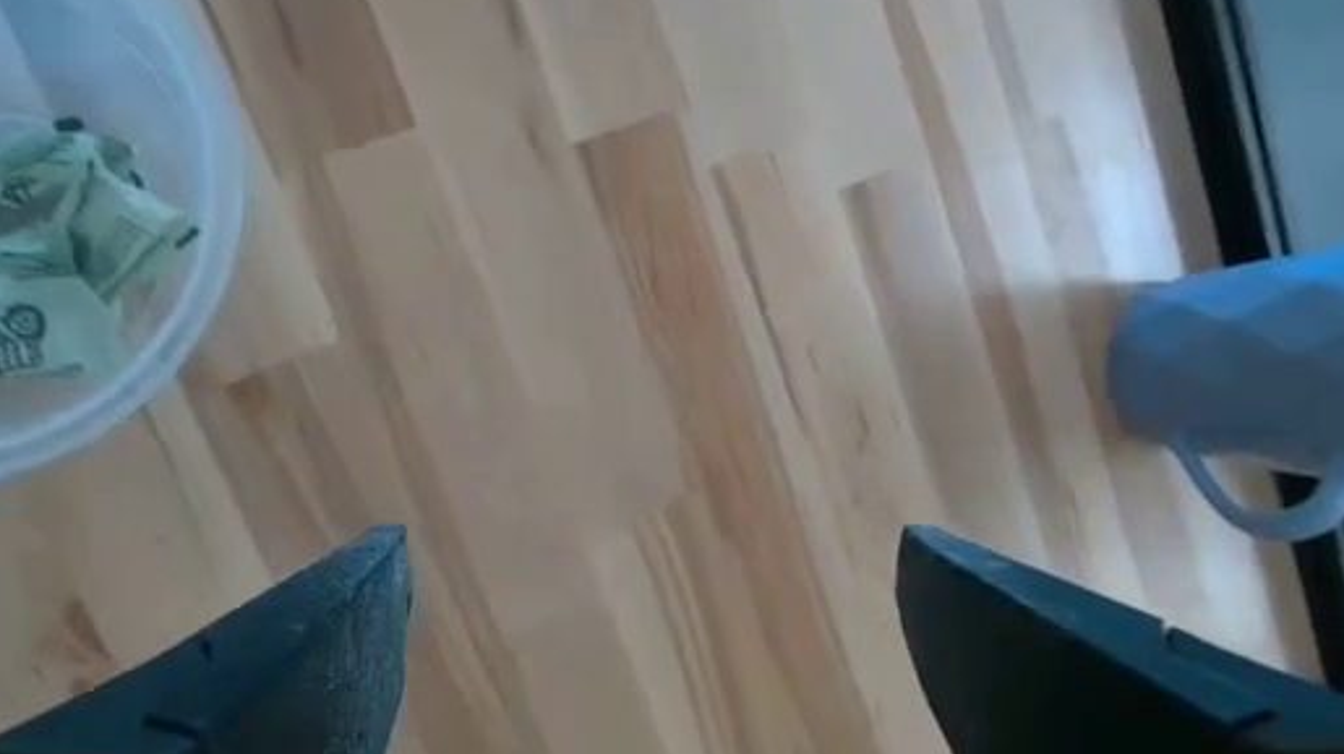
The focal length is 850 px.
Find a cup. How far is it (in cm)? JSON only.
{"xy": [1256, 353], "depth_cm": 29.6}
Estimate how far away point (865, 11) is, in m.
0.30
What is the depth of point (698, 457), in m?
0.29
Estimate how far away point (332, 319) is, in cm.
24.2
